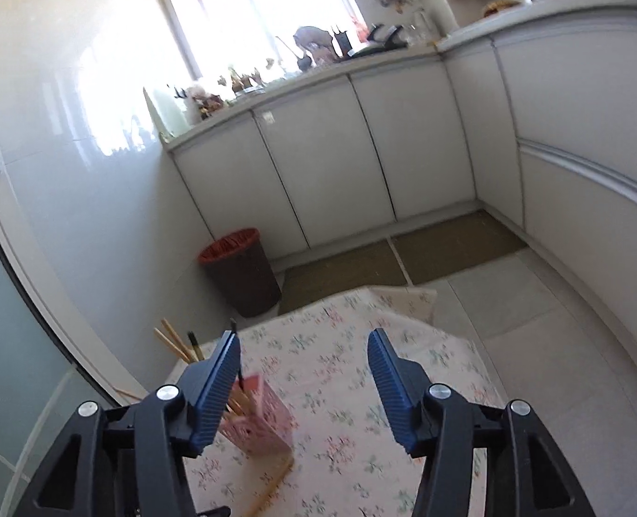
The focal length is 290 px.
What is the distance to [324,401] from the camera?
385 millimetres

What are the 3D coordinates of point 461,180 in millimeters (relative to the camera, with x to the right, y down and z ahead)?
(620, -338, 1105)

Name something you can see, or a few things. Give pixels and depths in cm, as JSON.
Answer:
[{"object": "bin", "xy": [240, 275], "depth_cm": 102.2}]

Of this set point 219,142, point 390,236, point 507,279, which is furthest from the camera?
point 390,236

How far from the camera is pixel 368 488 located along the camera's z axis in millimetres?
247

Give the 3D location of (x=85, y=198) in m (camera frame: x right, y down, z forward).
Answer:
(-0.636, -0.170, 0.584)

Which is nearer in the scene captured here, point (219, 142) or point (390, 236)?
point (219, 142)

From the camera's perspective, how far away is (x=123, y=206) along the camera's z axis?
735mm

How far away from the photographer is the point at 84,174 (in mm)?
584

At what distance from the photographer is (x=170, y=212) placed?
980mm

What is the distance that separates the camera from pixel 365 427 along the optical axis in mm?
324

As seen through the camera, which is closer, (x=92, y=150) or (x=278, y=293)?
(x=92, y=150)

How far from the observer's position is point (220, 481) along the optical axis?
297 millimetres

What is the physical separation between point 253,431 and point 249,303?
0.814 meters

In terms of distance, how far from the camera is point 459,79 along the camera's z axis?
0.826m

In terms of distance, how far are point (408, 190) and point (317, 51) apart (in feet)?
3.071

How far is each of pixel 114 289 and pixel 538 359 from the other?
110.5 centimetres

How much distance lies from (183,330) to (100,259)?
0.378 m
